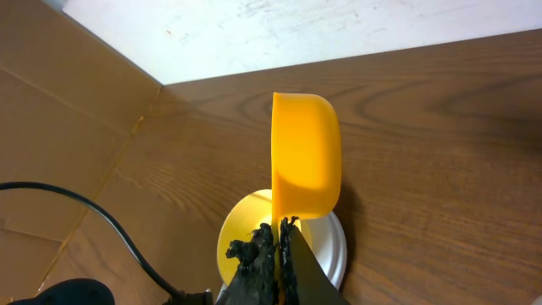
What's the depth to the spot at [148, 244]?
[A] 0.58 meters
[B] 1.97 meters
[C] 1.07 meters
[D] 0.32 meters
A

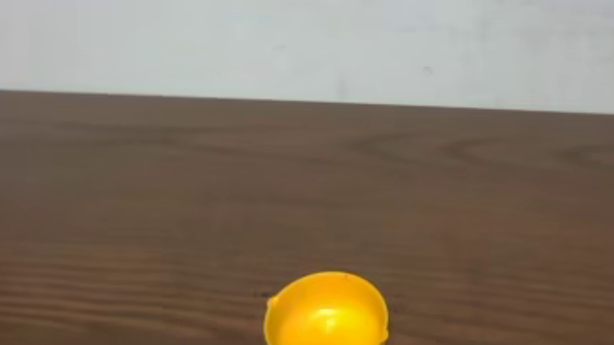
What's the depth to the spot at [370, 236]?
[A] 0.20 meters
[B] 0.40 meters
B

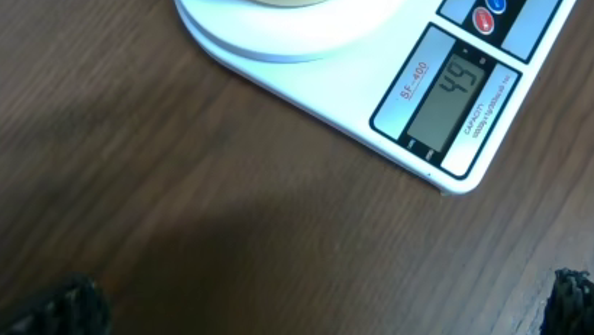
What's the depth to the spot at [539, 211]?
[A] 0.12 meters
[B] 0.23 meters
B

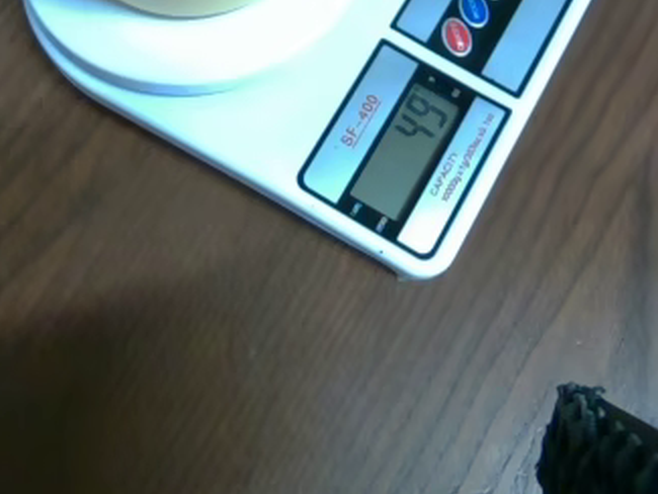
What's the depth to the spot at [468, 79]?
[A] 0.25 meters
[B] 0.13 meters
A

